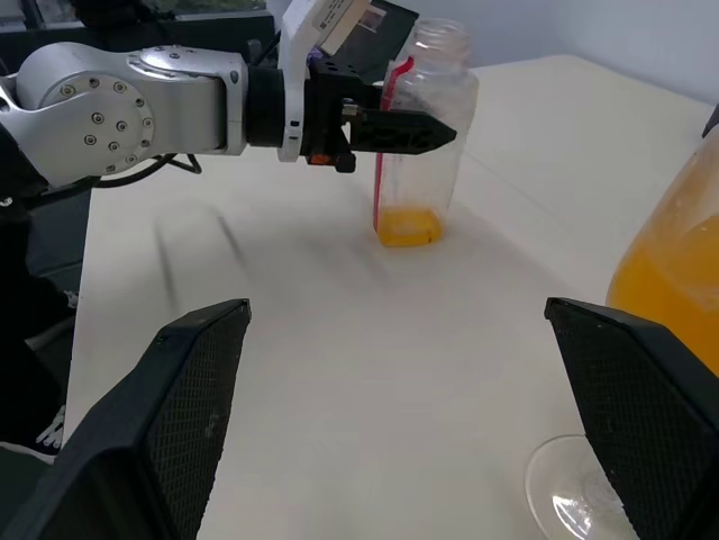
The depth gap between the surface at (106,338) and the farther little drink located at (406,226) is 2.6 inches.
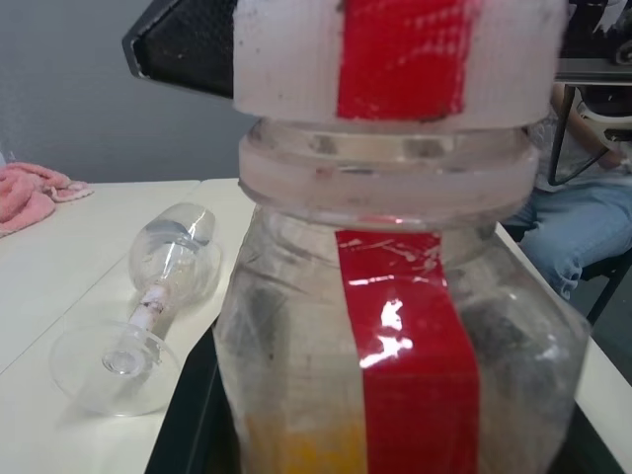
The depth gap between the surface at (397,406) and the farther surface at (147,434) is 5.9 inches.
